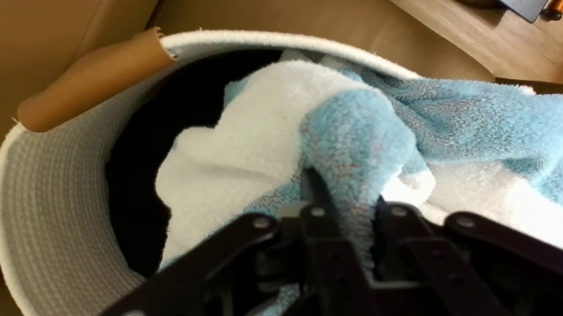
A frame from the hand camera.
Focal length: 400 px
What's the depth of the spot at pixel (363,191) in this frame?
A. 25.6 centimetres B. 8.2 centimetres C. 14.5 centimetres
=> C
how far is the spot at pixel (363,191) from the spot at pixel (103,35) in real life
A. 31.7 centimetres B. 7.3 centimetres C. 15.2 centimetres
=> A
How far off is the spot at pixel (41,141) from whoever took this picture?
A. 12.6 centimetres B. 8.0 centimetres C. 31.8 centimetres D. 20.0 centimetres
=> C
Measured from the camera, is the spot at pixel (56,259) farther than the spot at pixel (136,284)?
A. Yes B. No
=> B
